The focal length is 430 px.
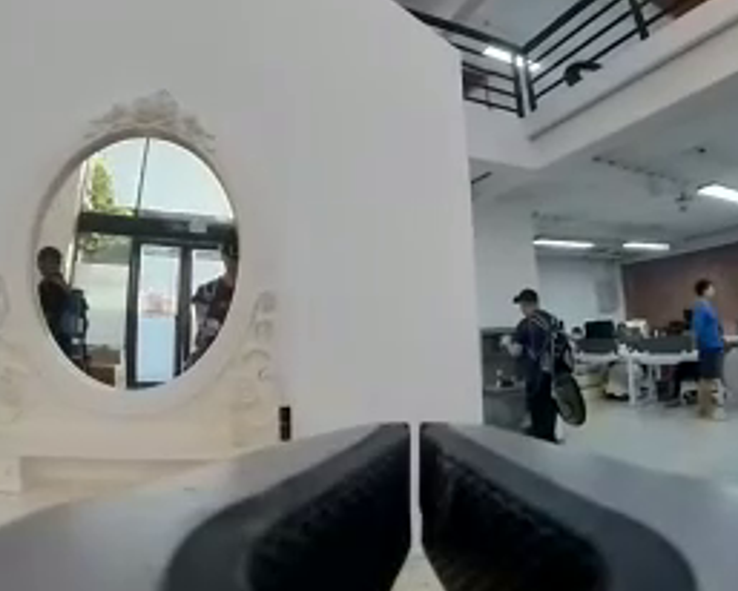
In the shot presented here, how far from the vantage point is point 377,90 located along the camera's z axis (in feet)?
3.892

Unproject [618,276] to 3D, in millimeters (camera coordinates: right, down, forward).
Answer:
(3545, -163, 5617)

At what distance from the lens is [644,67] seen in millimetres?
2286

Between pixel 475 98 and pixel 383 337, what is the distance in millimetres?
3090

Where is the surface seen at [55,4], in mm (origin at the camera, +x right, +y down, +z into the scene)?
(-827, -694, 822)

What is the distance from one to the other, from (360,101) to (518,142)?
8.817 feet

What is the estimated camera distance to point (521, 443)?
3.75 inches

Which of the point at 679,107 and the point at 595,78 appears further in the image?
the point at 595,78

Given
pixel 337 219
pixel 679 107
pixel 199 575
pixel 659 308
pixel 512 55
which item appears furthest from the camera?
pixel 659 308

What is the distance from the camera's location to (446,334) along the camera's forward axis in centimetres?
120.7

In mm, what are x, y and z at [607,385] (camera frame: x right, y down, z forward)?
(3624, 1514, 6200)

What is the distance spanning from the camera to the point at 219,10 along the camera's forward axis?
1.000 m

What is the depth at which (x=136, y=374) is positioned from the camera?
35.35 inches

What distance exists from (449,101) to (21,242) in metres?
1.239

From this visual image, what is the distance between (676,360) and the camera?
498.7 centimetres

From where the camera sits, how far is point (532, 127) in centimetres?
332.8

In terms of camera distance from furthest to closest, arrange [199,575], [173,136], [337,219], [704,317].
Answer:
1. [704,317]
2. [337,219]
3. [173,136]
4. [199,575]

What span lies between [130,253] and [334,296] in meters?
0.486

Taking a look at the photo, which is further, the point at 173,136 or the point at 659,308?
the point at 659,308

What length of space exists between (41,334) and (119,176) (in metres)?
0.383

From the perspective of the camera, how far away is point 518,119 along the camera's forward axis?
3.402 meters

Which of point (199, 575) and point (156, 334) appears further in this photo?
point (156, 334)

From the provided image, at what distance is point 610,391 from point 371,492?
23.829ft
